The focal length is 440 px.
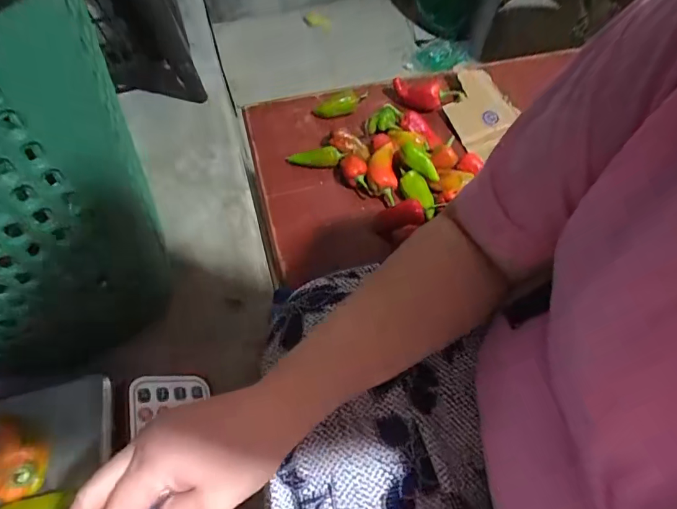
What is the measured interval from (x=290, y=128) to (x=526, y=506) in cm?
65.2

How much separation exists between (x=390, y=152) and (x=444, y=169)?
0.087 m

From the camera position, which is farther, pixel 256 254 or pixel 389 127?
pixel 389 127

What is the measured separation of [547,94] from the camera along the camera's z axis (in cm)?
28.5

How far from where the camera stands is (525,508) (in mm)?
272

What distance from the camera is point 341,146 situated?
2.246ft

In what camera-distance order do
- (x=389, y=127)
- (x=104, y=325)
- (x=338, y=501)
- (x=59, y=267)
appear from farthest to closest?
(x=389, y=127)
(x=104, y=325)
(x=59, y=267)
(x=338, y=501)

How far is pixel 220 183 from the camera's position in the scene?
67.9 centimetres

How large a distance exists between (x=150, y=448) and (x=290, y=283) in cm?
38.6

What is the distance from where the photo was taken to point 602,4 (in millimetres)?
935

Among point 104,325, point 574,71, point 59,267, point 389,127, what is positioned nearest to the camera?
point 574,71

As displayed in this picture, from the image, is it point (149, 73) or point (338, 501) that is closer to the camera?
point (338, 501)

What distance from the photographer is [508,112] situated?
0.739 meters

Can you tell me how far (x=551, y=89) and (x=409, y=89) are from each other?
482mm

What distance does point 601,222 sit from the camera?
21.9cm

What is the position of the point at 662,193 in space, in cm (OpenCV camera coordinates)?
(14.1, -2.6, 19.3)

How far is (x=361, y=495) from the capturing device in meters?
0.327

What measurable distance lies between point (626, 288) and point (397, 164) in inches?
18.00

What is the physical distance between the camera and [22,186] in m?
0.308

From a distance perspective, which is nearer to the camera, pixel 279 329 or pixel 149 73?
pixel 279 329

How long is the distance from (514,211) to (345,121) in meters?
0.527

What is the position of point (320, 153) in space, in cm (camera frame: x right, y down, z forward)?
(-2.7, -15.7, 69.0)

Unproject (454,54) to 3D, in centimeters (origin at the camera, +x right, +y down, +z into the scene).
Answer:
(34.2, -59.0, 131.7)
